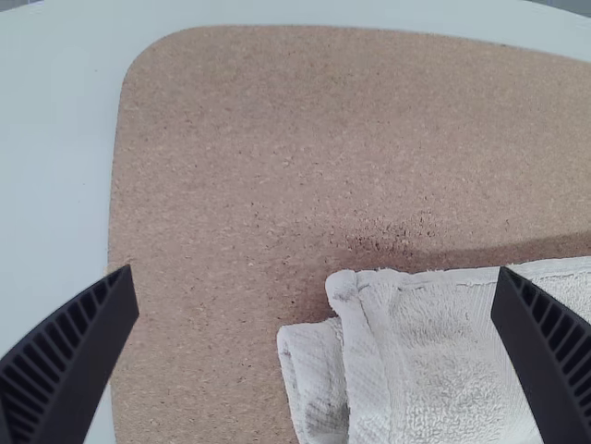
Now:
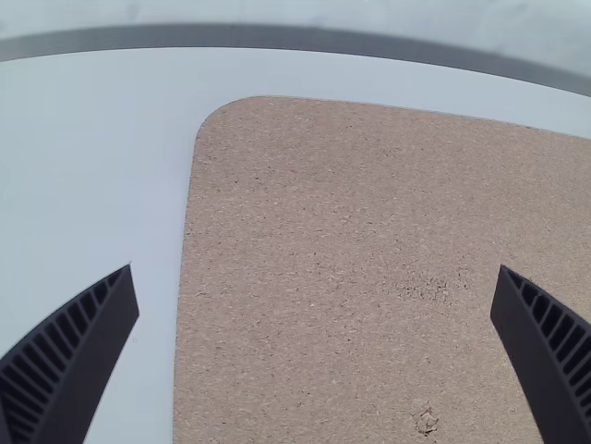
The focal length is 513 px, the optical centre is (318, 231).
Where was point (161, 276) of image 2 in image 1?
[89, 242]
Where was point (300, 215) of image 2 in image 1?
[235, 161]
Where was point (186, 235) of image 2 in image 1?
[112, 194]
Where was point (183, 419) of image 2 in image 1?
[122, 399]
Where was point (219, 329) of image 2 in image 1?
[151, 298]
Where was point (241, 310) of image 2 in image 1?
[173, 275]
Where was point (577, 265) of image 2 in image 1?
[562, 204]
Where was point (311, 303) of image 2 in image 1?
[249, 262]
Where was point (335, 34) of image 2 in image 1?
out of view
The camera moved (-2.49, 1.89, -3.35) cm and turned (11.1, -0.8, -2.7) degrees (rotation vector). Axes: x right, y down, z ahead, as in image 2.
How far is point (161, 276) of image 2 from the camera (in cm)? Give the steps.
In image 1: (89, 242)
Lens distortion: too large to triangulate
Depth ≈ 24.4 cm
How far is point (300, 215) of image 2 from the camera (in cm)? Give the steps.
In image 1: (235, 161)
Lens distortion: small
Without the rotation = (235, 161) rotated by (-11.1, 0.8, 2.7) degrees = (244, 257)
Parallax in x = 244 − 300 = -56 px
Pixels from centre = 244 − 318 = -74 px
Depth = (focal length × move right − pixels from centre × move ahead) ÷ parallax = (513 × (-2.49) − (-74) × (-3.35)) ÷ (-56) = (-1277.37 − 247.9) ÷ (-56) = -1525.27 ÷ (-56) = 27.2 cm
